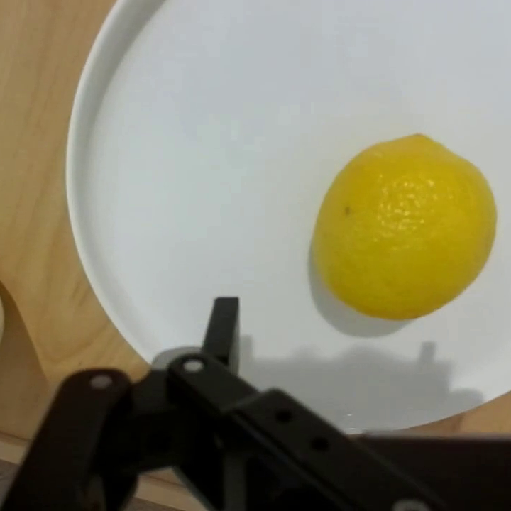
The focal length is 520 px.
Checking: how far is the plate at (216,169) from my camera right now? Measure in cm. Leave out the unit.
21.7
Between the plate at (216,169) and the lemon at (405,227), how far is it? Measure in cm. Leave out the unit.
8.3
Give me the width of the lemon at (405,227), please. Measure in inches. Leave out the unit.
2.6
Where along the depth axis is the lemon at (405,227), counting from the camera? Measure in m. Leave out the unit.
0.182
